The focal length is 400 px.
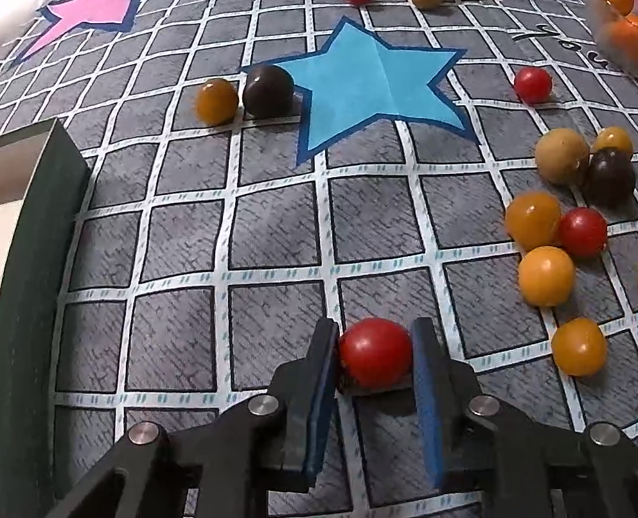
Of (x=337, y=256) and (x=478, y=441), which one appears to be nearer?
(x=478, y=441)

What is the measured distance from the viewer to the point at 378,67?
0.204 m

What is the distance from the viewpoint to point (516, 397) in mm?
116

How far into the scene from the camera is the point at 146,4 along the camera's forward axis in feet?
0.926

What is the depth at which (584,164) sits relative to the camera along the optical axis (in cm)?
14.2

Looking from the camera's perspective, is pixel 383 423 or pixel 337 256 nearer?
pixel 383 423

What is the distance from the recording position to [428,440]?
0.079 meters

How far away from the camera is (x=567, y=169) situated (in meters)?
0.142

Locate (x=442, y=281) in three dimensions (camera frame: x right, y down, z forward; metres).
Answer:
(0.045, 0.009, 0.139)

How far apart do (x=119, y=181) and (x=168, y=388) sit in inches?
4.11

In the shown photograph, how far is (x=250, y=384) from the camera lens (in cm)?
12.6

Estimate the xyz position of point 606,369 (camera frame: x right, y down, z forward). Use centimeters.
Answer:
(10.5, 4.4, 11.5)

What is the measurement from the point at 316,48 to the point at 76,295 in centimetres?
18.9

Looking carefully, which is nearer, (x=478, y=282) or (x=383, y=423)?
(x=383, y=423)

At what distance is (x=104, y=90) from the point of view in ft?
0.711

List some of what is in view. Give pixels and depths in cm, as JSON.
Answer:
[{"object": "green box", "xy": [44, 239], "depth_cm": 13.9}, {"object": "red cherry tomato", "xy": [374, 353], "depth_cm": 11.0}]

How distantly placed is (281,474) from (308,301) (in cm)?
7.3

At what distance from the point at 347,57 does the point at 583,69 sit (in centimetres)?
16.6
